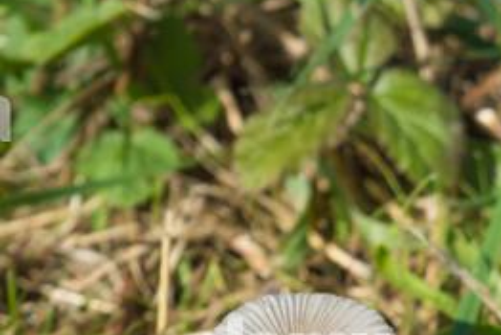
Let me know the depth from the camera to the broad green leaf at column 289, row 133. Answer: 28.9 centimetres
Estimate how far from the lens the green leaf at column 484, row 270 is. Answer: 27.0 centimetres
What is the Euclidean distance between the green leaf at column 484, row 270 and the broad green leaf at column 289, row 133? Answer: 4.6 centimetres
